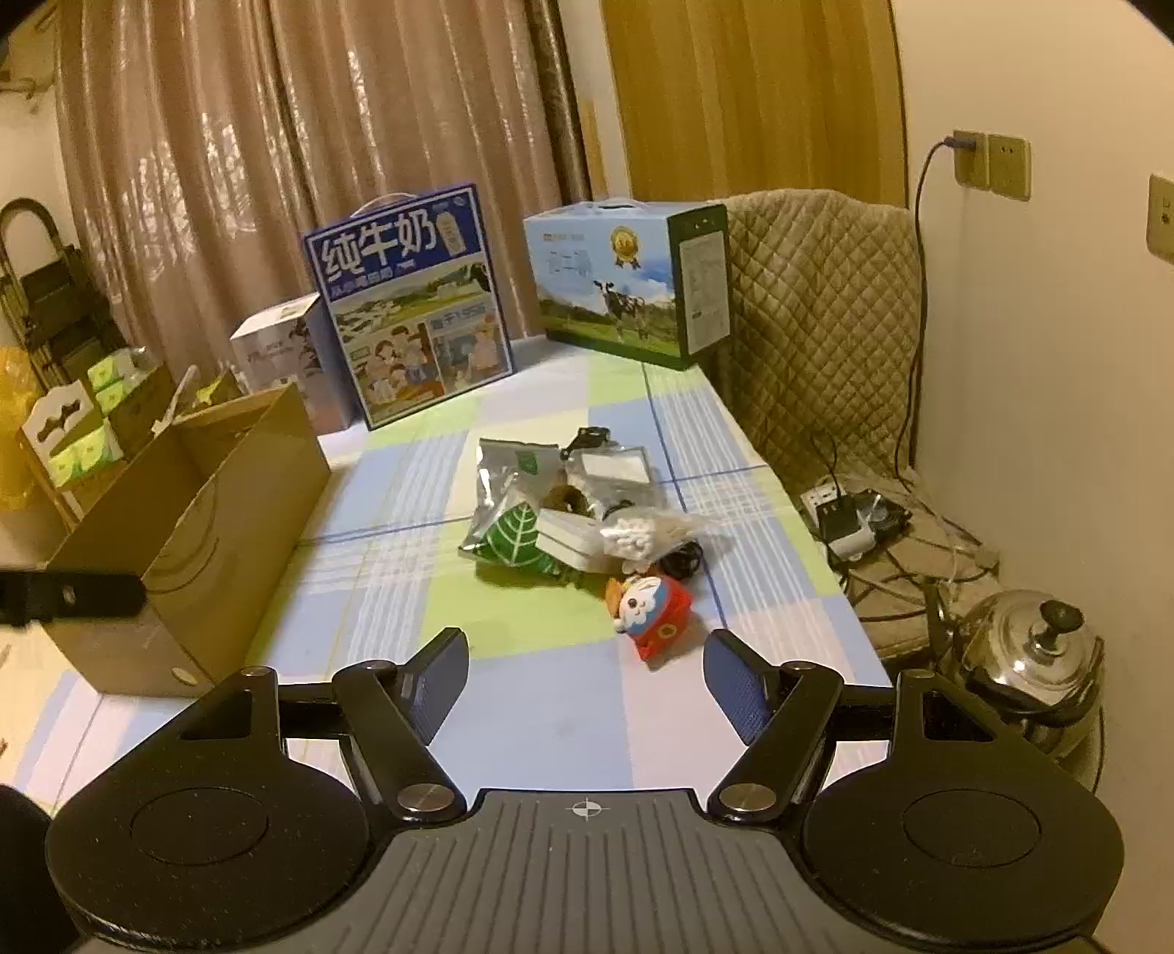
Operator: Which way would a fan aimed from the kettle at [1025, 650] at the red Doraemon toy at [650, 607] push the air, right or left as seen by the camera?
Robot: Left.
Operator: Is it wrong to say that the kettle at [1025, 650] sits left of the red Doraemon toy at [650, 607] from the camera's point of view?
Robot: Yes.
